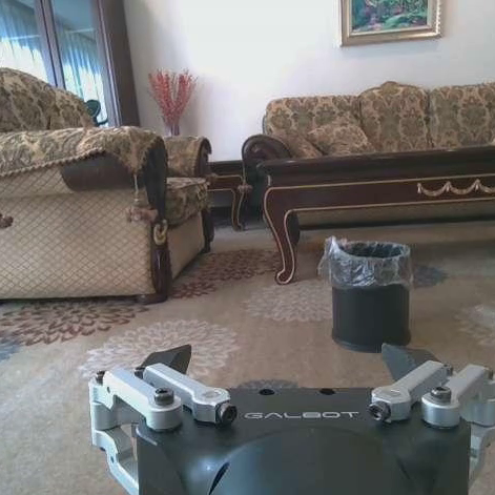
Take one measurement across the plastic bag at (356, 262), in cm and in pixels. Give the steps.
Actual size ≈ 25.5 cm
Opposite edges: (320, 262), (410, 262)
Size in the image = 410 − 320 = 90 px
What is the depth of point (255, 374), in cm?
105.9
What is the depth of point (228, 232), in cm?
298.2
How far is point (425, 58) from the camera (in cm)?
336.1
